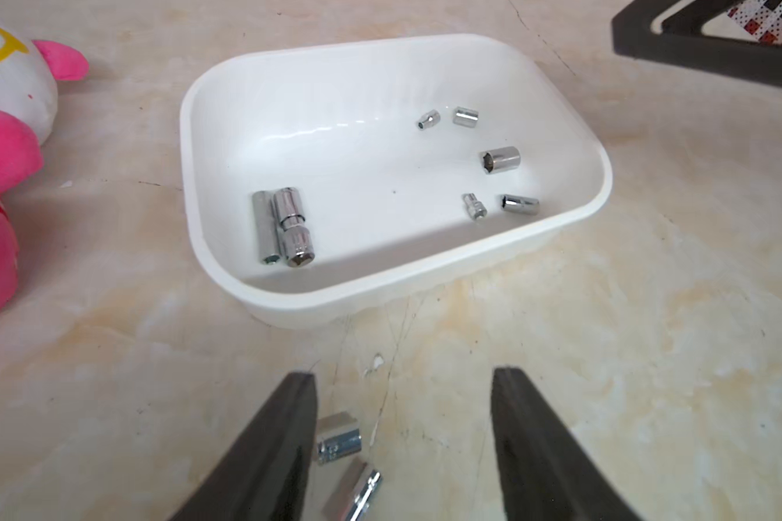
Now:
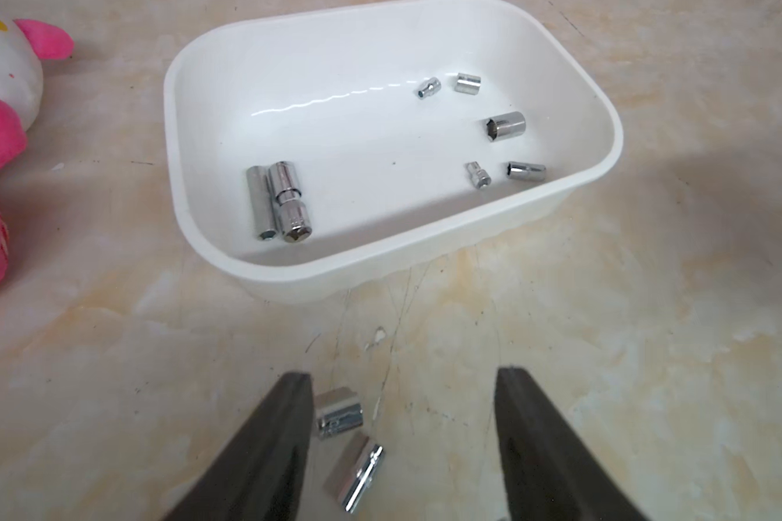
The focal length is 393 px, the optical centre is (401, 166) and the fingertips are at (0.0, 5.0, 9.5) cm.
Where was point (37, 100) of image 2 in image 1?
[51, 119]
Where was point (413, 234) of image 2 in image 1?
[414, 266]
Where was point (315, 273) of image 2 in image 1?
[317, 299]
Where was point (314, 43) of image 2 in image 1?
[322, 75]
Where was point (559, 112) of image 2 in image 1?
[552, 149]
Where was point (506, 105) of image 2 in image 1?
[502, 139]
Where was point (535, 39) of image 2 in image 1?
[531, 79]
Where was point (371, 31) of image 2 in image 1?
[376, 65]
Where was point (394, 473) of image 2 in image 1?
[390, 499]
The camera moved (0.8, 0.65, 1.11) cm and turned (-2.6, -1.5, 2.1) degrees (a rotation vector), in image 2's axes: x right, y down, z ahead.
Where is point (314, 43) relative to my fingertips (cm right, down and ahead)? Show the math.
In image 1: (322, 75)
Lens distortion: small, but non-square pixels can throw off triangulation
Depth ≈ 26.5 cm
Right of the camera ≈ -5.9 cm
Down from the camera ≈ -7.8 cm
From the fingertips = (right, down, depth) − fingertips = (-5.9, -7.8, 26.5) − (0.0, 5.0, 9.5) = (-5.9, -12.8, 17.0) cm
Between the fingers? no
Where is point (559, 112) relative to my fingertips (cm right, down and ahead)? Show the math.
In image 1: (552, 149)
Lens distortion: small, but non-square pixels can throw off triangulation
Depth ≈ 27.7 cm
Right of the camera ≈ 11.1 cm
Down from the camera ≈ -3.6 cm
From the fingertips = (right, down, depth) − fingertips = (11.1, -3.6, 27.7) − (0.0, 5.0, 9.5) = (11.1, -8.6, 18.2) cm
Between the fingers? no
